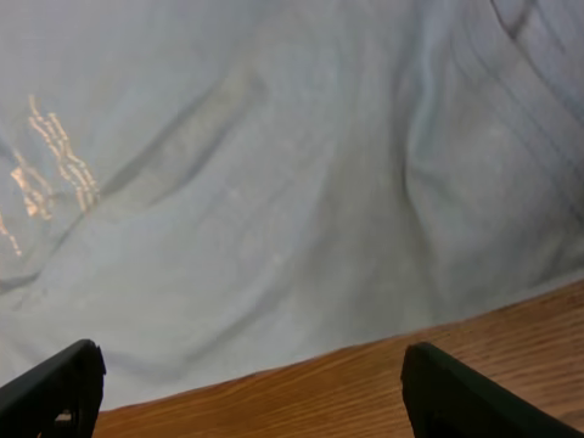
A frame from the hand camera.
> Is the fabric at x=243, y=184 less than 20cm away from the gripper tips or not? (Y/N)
Y
